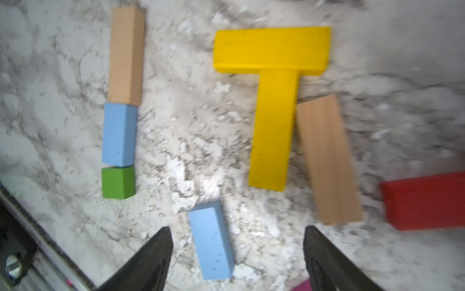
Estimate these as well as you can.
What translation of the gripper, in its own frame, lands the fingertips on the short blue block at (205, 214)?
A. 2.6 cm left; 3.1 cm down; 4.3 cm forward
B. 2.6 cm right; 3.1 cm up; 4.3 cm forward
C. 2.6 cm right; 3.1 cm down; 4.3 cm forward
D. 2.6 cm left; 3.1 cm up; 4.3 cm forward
A
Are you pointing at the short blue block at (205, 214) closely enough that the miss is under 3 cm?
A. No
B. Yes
A
